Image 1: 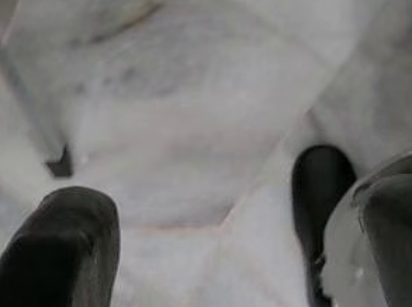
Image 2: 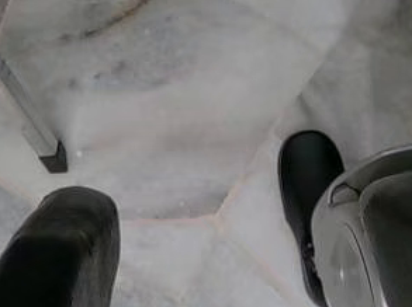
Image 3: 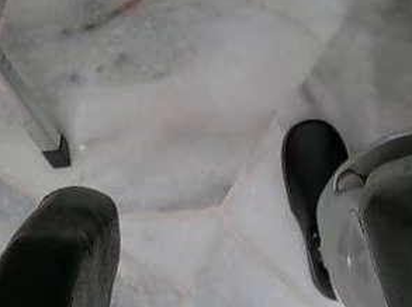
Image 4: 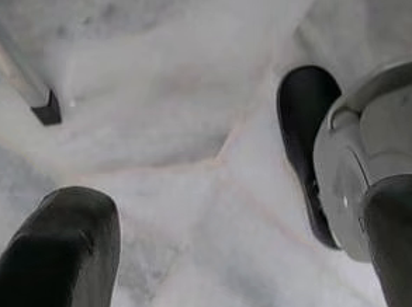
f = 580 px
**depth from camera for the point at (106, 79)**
Somewhere near 627 millimetres.

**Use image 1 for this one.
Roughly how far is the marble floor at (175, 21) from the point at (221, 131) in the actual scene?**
Around 130 millimetres, point to point.

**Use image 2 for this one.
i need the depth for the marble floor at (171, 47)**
Somewhere near 637 millimetres.

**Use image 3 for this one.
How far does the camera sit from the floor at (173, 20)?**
I'd say 634 millimetres.

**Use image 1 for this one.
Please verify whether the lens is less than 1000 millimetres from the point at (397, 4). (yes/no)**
Yes.

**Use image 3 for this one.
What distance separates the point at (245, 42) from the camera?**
About 628 millimetres from the camera.

